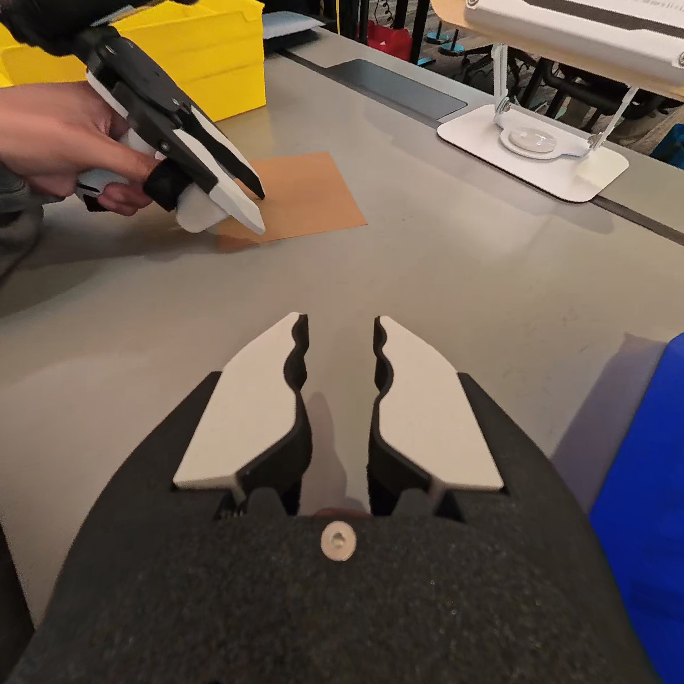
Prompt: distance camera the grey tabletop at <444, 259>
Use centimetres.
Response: 28.5 centimeters

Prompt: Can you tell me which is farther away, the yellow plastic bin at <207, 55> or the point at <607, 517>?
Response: the yellow plastic bin at <207, 55>

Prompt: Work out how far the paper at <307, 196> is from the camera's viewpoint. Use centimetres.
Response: 32.9 centimeters

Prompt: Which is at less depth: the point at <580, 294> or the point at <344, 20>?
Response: the point at <580, 294>

